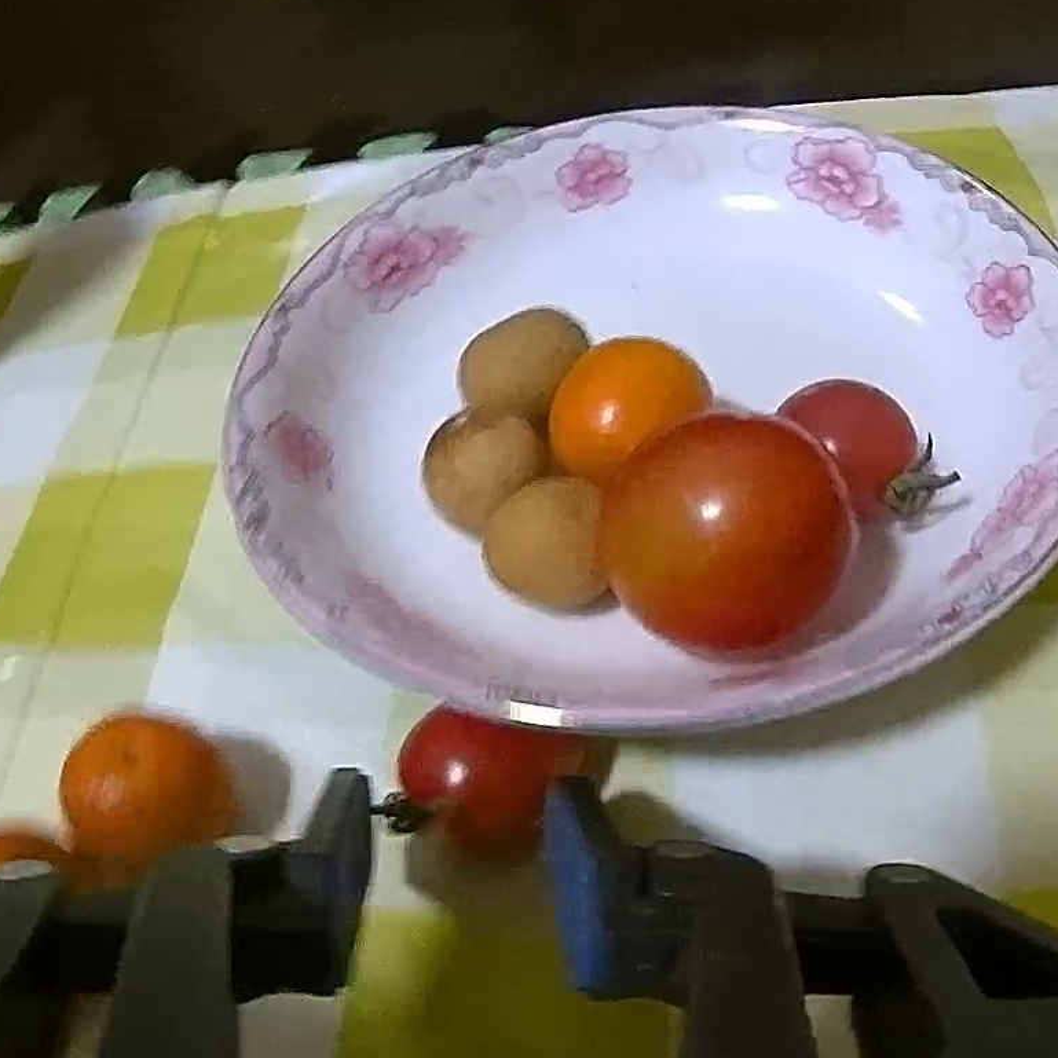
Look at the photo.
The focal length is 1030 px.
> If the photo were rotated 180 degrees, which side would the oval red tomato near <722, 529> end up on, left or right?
left
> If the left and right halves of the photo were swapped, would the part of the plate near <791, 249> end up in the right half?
no
